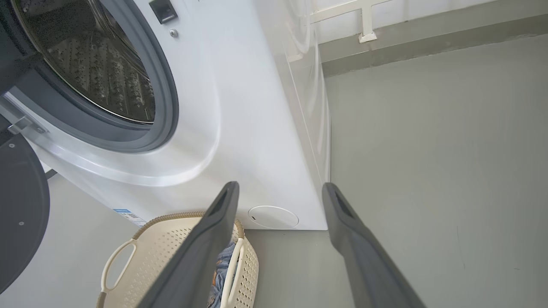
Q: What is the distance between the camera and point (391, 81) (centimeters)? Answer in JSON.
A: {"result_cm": 71.4}
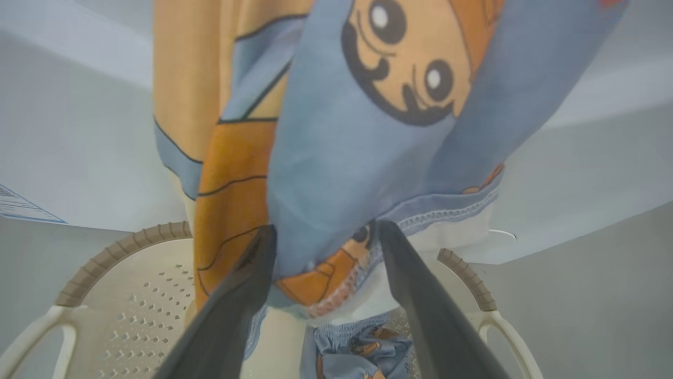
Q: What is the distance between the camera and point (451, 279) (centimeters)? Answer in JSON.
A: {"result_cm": 19.3}
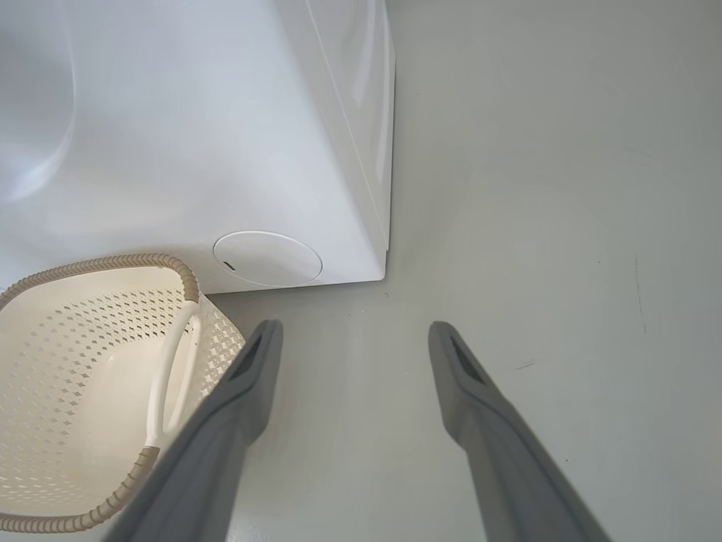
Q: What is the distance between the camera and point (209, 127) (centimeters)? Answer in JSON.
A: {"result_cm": 21.7}
